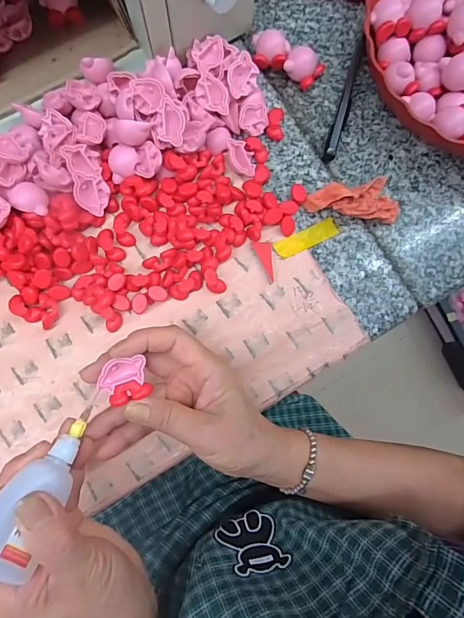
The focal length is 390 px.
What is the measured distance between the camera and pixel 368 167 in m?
0.387

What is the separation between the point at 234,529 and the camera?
12.47 inches

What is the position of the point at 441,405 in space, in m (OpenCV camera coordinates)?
(0.599, 0.275, 1.125)

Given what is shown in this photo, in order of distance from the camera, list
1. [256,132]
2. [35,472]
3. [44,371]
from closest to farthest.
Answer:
[35,472]
[44,371]
[256,132]

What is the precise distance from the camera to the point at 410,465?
32.0 cm

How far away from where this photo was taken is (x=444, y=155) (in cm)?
39.0

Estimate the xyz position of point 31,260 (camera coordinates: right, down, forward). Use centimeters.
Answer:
(-16.6, -4.1, 32.7)

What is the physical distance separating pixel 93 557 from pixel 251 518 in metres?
0.140

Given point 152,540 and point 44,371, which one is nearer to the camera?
point 44,371

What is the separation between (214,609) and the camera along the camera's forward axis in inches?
9.60

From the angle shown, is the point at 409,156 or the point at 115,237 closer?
the point at 115,237

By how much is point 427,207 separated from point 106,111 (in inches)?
12.45

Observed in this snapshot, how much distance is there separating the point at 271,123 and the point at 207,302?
0.182m

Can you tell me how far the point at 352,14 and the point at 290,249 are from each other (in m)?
0.274

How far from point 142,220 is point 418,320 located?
0.981 m

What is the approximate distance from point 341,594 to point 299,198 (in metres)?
0.297

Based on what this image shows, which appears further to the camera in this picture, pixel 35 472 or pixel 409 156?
pixel 409 156

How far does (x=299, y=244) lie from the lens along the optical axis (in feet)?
1.183

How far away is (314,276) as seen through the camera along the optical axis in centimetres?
35.5

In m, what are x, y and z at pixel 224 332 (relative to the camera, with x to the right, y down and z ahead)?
(-0.006, 0.020, 0.342)

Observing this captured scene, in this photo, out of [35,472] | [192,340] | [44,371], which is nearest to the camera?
[35,472]

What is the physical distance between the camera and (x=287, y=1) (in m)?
0.417

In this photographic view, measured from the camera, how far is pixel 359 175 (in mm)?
385
